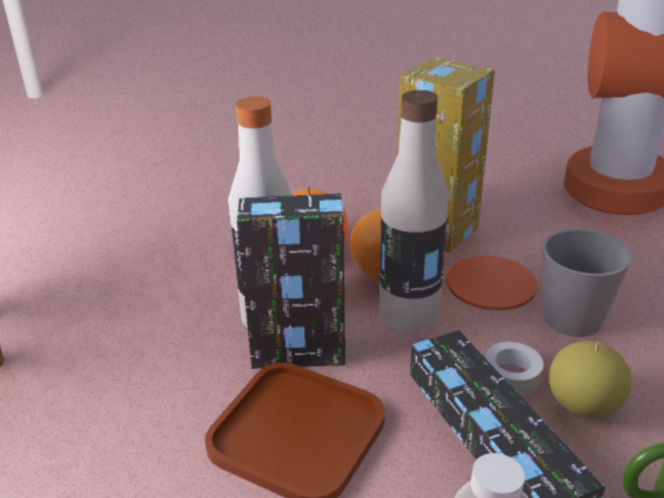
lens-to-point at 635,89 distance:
86.4cm.
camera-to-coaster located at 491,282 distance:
81.7cm.
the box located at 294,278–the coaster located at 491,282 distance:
25.3cm.
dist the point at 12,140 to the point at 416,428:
81.0cm.
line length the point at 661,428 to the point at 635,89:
38.7cm.
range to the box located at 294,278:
66.0cm.
